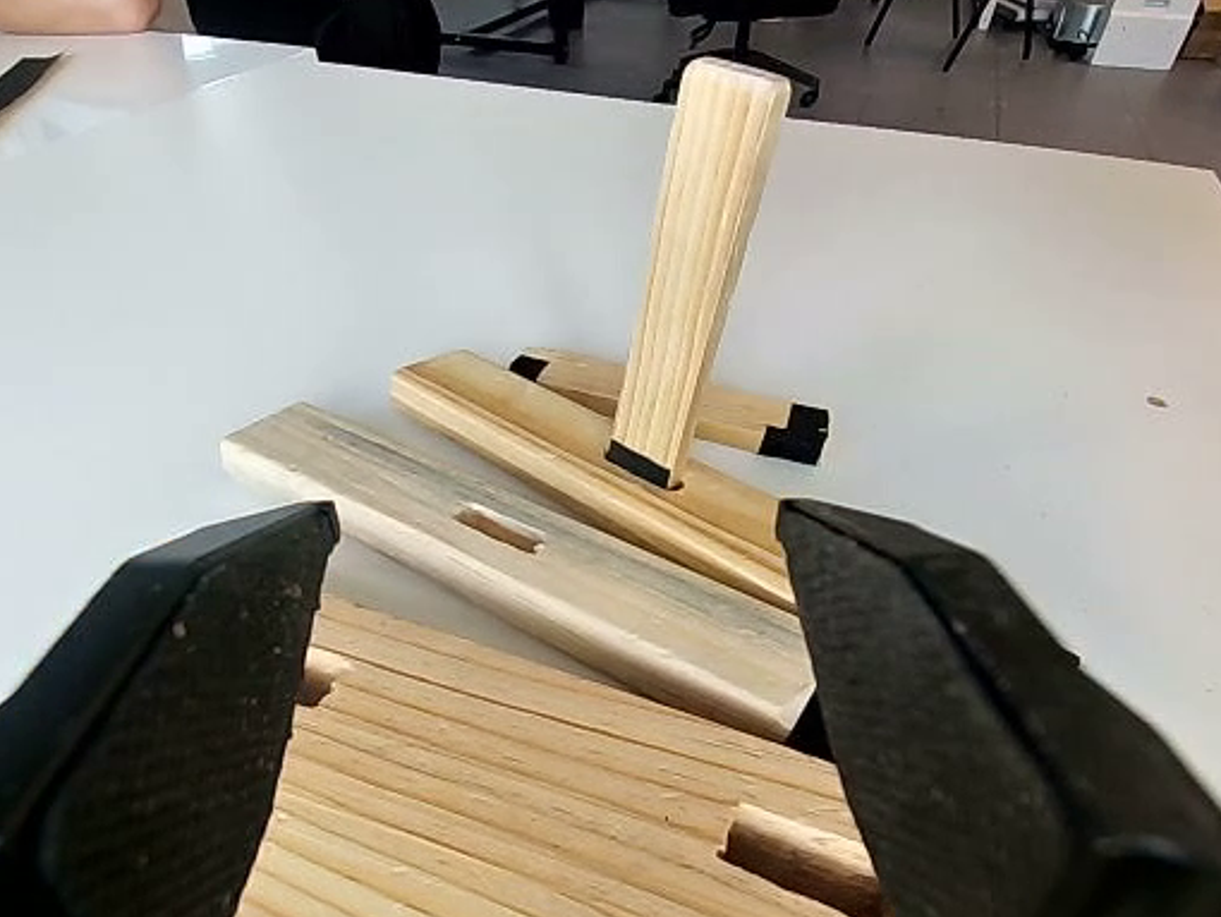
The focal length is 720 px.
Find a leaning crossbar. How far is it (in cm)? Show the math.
Location: (702, 269)
Opposite edges: (639, 476), (742, 65)
Apparent size = sqrt((742 - 639)^2 + (476 - 65)^2) = 424 px
True size ≈ 12.1 cm
Distance from the camera = focal length * true size / apparent size = 720 * 12.1 / 424 = 20.5 cm
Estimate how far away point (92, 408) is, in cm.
30.5
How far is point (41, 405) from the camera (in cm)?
30.7
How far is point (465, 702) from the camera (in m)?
0.177
